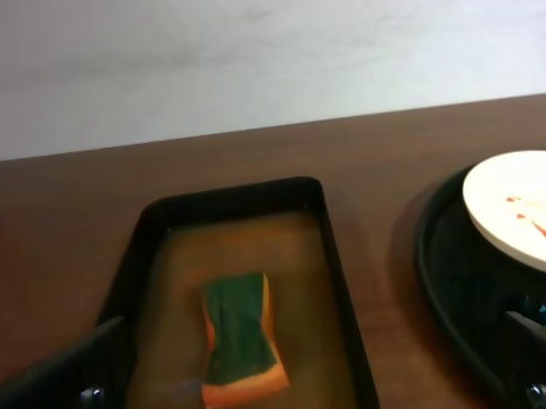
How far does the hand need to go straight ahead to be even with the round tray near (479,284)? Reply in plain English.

The gripper's remaining advance to be level with the round tray is 177 millimeters.

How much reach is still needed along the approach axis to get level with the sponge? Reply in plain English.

The fingertips would draw level with the sponge after a forward move of 99 millimeters.

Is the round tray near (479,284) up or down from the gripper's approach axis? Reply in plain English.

In the tool frame, the vertical direction toward the round tray near (479,284) is down.

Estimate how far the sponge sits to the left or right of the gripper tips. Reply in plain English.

Relative to the jaws, the side-to-side position of the sponge is 48 millimeters left.

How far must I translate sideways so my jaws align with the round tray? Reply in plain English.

The lateral shift required before the jaws line up with the round tray is 136 millimeters right.

